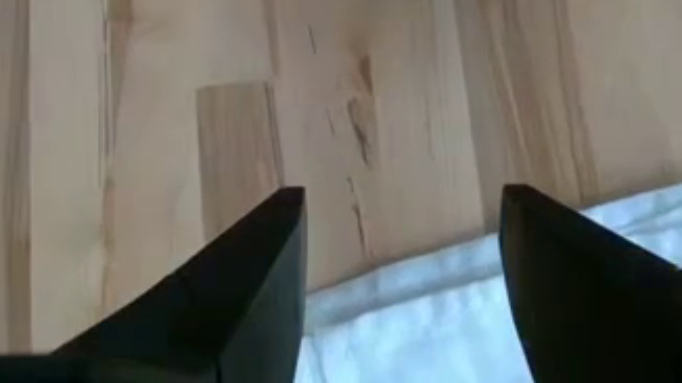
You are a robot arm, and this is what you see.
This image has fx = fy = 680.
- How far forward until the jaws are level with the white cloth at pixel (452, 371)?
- 13.1 cm from the fingertips.
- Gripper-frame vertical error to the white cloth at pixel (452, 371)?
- Move 15.2 cm down.
